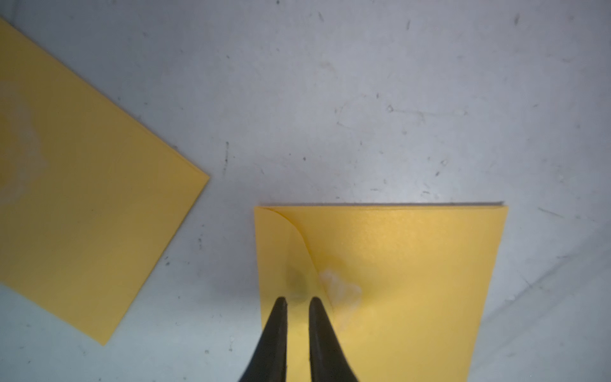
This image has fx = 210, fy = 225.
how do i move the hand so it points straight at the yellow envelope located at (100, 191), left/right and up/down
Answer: You point straight at the yellow envelope located at (100, 191) after moving 8.9 cm left and 4.3 cm up.
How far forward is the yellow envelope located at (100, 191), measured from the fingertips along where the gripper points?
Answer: For the fingertips to be even with the yellow envelope located at (100, 191), the arm must advance 2.3 cm.
